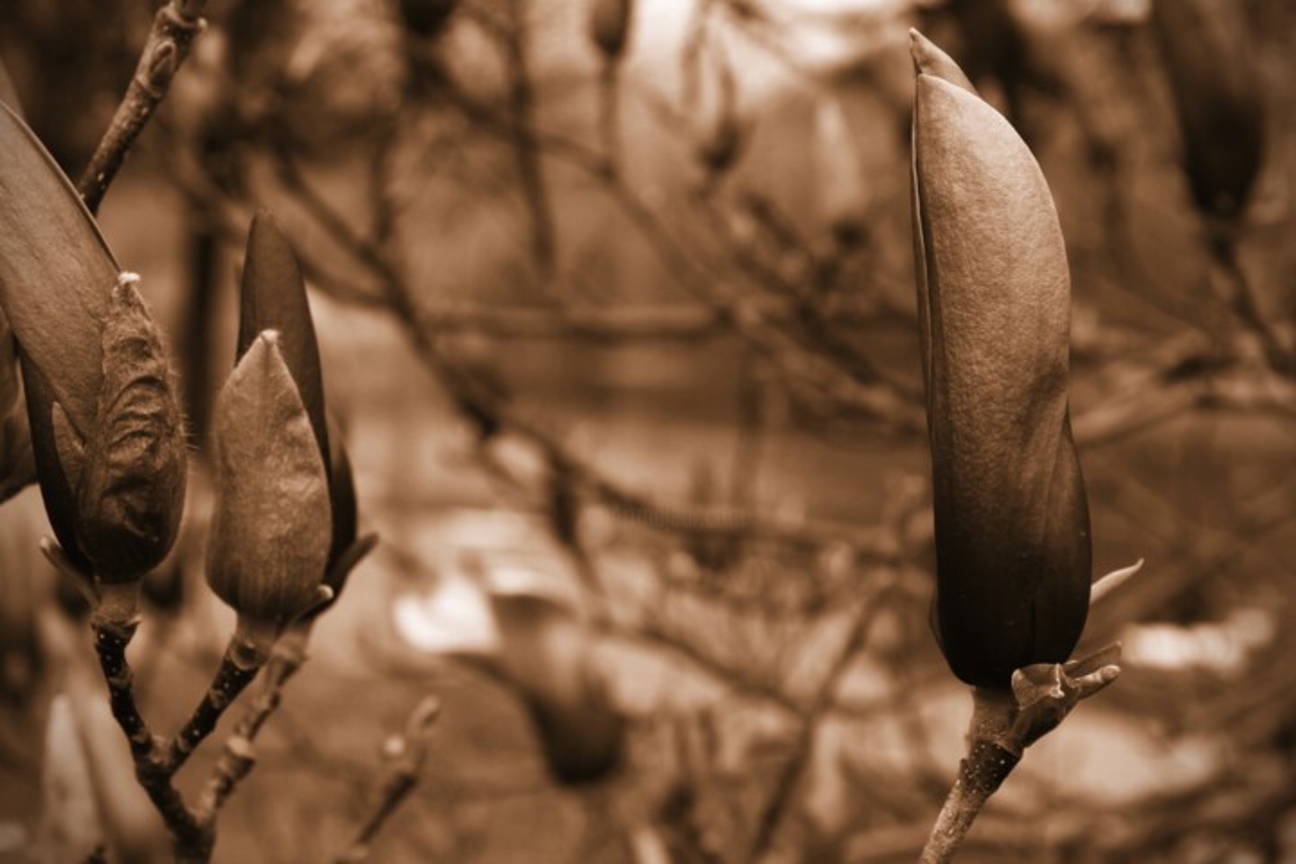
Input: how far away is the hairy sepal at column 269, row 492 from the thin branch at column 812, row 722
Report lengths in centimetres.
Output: 27.6
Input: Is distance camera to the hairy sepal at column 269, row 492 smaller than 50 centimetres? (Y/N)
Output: Y
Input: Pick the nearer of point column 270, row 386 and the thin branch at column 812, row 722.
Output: point column 270, row 386
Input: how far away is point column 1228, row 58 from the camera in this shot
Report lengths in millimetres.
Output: 435
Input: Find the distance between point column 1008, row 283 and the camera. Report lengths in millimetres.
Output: 254
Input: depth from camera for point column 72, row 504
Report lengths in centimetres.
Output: 25.6
